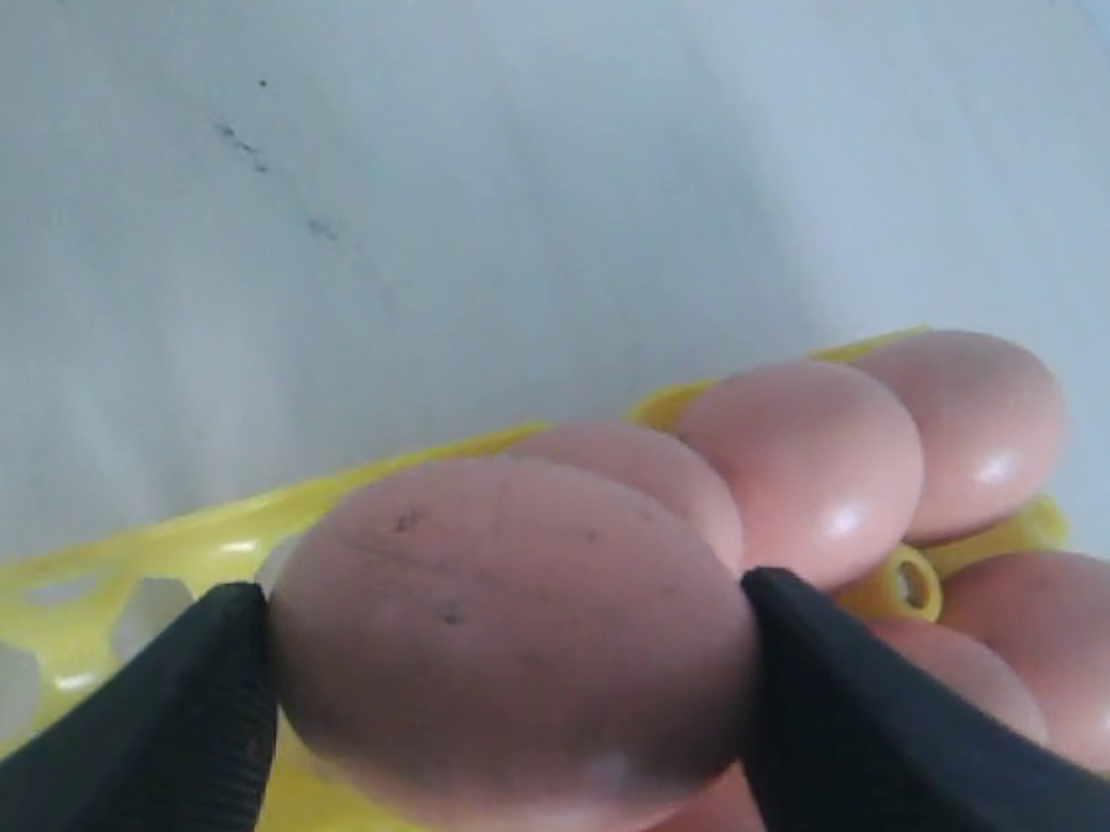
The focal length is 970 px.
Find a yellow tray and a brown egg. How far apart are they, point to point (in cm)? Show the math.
Yellow tray: pixel (46, 624), depth ~ 14.4 cm
Brown egg: pixel (515, 647), depth ~ 9.4 cm
Difference across the image ~ 6.8 cm
Depth difference = 14.4 - 9.4 = 5.0 cm
Total distance = sqrt(difference across the image**2 + depth difference**2) = sqrt(6.8**2 + 5.0**2) = 8.4 cm
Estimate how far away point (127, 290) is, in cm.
19.5
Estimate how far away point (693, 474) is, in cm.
14.2
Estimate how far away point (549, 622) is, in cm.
9.5
